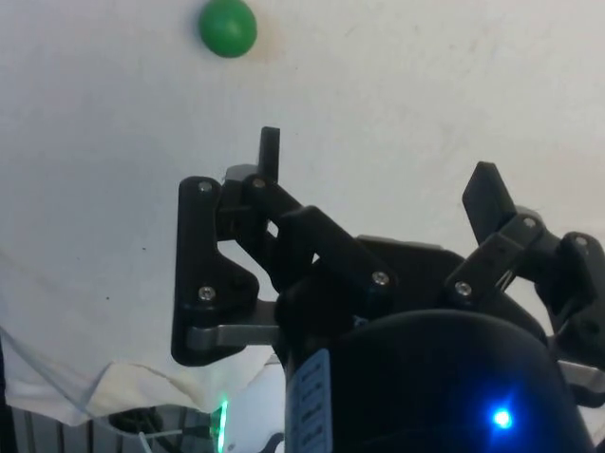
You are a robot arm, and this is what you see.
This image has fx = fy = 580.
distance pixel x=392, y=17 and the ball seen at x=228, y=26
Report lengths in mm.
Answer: 130
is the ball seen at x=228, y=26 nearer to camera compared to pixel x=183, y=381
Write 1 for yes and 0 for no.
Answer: 1
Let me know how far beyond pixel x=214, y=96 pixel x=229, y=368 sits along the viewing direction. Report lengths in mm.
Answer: 177
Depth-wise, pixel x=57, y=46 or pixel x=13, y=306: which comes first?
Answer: pixel x=57, y=46
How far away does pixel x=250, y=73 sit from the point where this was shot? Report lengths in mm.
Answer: 483
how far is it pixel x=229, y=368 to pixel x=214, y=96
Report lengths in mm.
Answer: 328
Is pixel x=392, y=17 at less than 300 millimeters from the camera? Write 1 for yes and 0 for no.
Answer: 0
